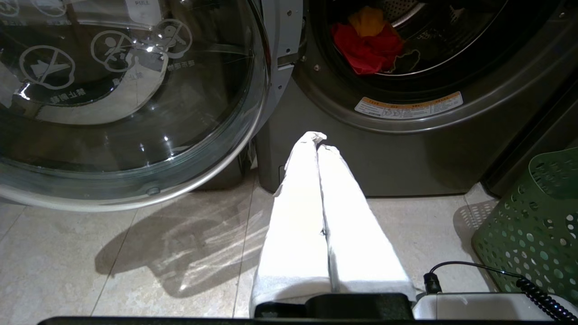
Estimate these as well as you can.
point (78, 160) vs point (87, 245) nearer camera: point (78, 160)
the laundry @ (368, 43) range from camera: 73.4 centimetres
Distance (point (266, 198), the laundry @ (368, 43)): 50.3 centimetres
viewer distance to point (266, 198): 88.2 centimetres
